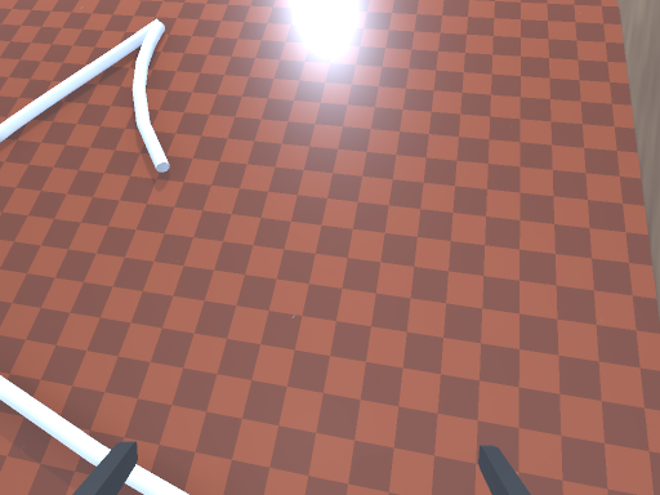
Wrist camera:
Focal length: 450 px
Q: Measure how far the spot at (x=210, y=407) and the spot at (x=67, y=19) are from each other. (Unit: centimetres)
A: About 26.4 cm.
Q: Need the closer of the spot at (x=210, y=407) and the spot at (x=518, y=123) to the camera.
A: It looks like the spot at (x=210, y=407) is nearer.
Q: If I drew a straight line from the spot at (x=524, y=324) to the spot at (x=334, y=197), how long would it be, in centimetres?
A: Best guess: 9.9 cm.
Q: What depth would a depth sensor at the camera report for the spot at (x=67, y=19), in centimetres?
A: Approximately 28.8 cm.
Q: Which sits closer to the camera, the spot at (x=524, y=324) or the spot at (x=334, y=197), in this frame?
A: The spot at (x=524, y=324), by the look of it.
Q: Range to the spot at (x=423, y=50), in centimetres?
A: Its depth is about 25.1 cm.
